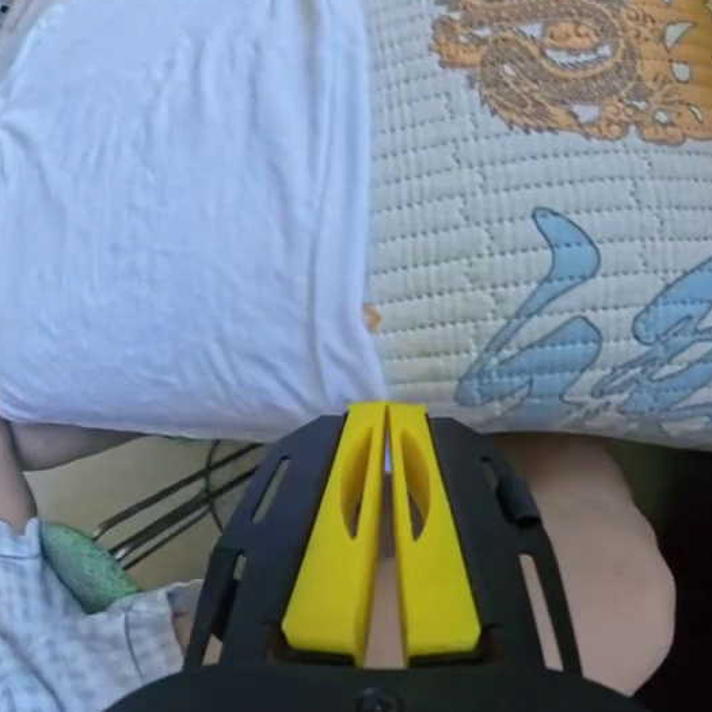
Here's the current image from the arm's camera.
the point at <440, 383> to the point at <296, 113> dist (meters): 0.15
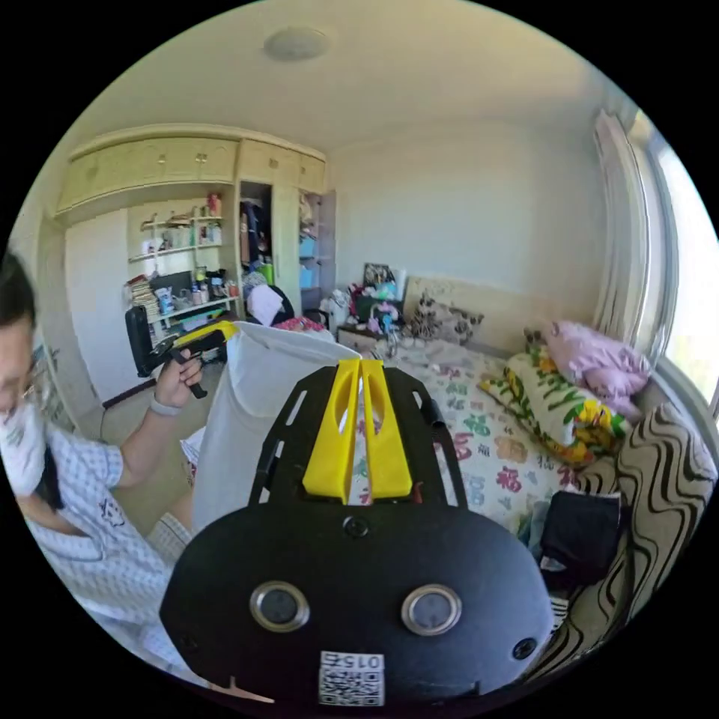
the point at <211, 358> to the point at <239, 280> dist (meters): 1.14
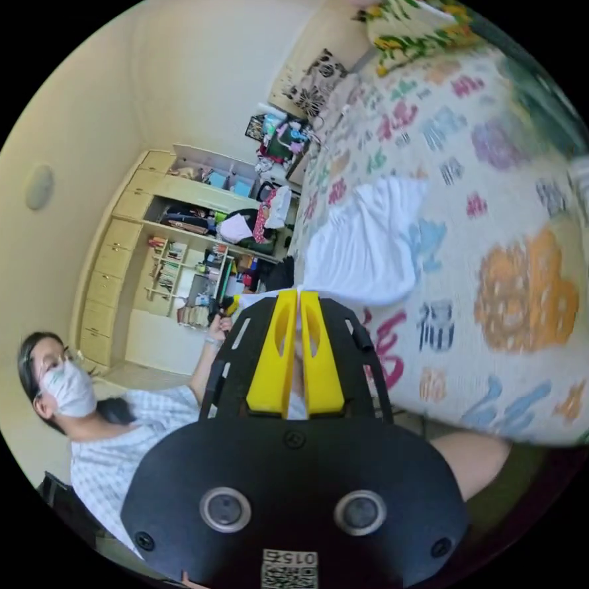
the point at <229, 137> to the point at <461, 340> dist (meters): 2.91
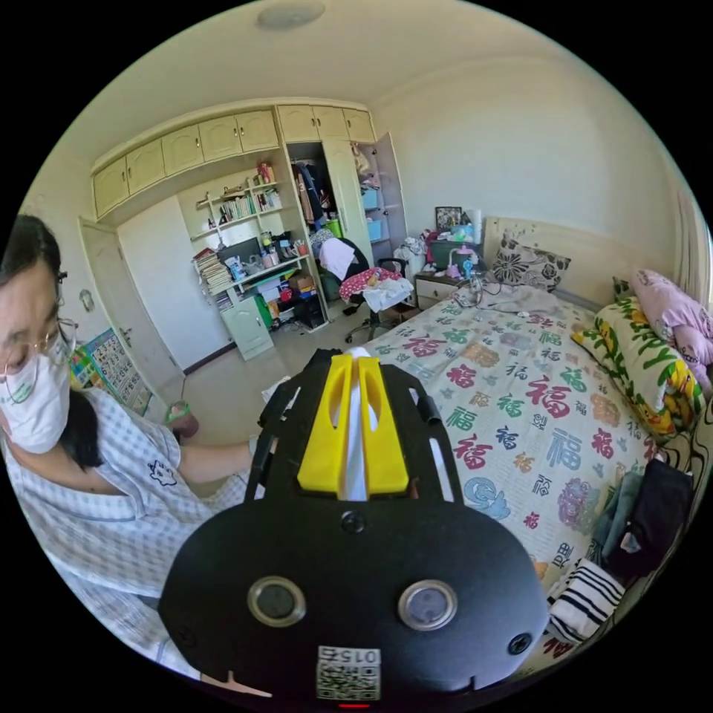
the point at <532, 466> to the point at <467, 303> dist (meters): 1.19
